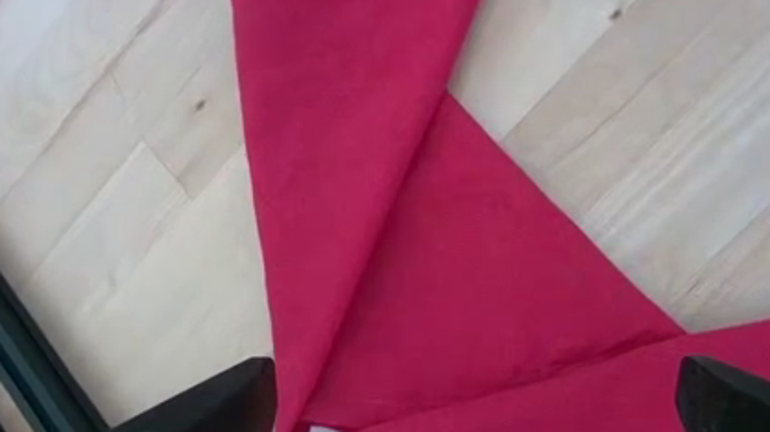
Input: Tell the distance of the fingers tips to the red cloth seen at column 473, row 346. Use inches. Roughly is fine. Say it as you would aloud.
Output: five inches
